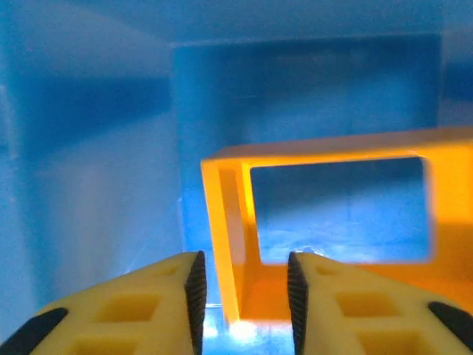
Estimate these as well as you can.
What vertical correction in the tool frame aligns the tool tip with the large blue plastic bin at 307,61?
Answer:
3.5 cm up
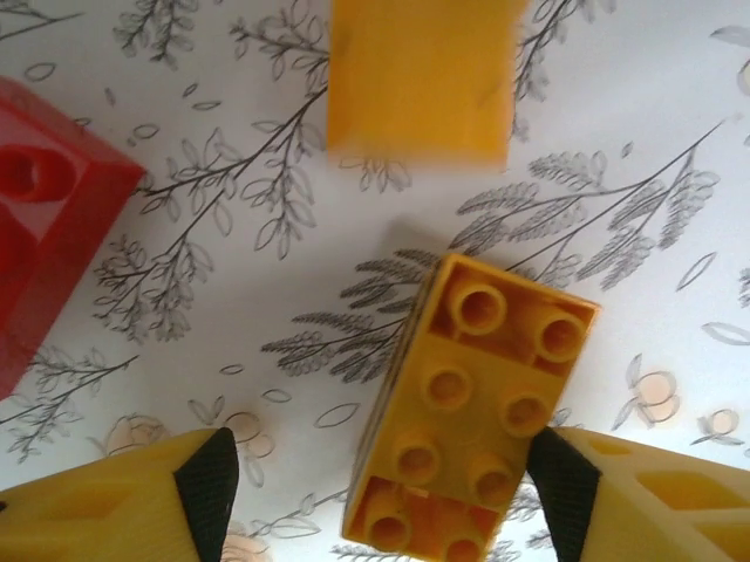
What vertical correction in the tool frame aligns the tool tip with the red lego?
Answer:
5.3 cm up
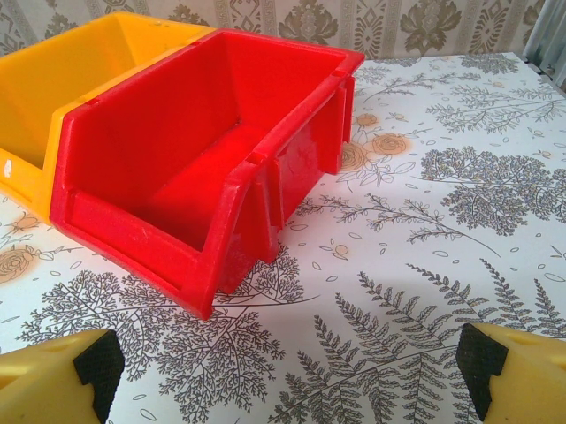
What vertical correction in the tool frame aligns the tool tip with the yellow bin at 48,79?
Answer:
5.3 cm up
